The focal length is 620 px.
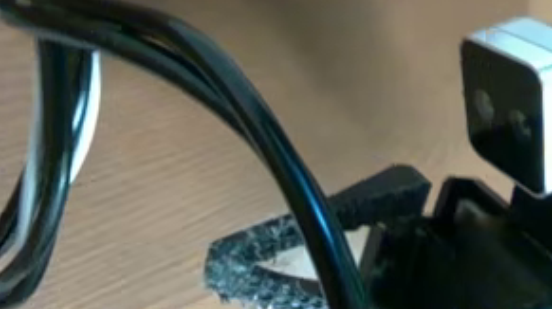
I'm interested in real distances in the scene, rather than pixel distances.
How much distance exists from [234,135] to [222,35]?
6.0 centimetres

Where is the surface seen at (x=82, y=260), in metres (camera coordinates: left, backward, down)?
(0.091, -0.310, 0.051)

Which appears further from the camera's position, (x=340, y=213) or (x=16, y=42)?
(x=16, y=42)

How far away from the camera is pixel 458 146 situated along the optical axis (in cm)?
64.6

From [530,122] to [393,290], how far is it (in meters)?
0.088

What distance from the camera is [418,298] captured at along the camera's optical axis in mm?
219

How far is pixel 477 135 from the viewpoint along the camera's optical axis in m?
0.190

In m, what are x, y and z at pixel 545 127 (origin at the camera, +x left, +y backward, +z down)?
(-0.072, -0.157, -0.007)

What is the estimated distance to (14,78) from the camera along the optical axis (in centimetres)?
27.5

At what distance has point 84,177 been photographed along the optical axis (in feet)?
1.004

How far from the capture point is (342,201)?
206mm

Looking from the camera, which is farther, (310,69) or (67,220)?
(310,69)

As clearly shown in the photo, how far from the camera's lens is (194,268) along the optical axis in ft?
1.202

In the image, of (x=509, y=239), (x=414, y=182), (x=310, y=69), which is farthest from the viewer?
(x=310, y=69)

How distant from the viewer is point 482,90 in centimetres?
18.0

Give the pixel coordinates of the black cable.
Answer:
(194, 65)

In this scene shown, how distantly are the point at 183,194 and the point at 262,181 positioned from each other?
0.066m

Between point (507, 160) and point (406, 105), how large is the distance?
0.375m
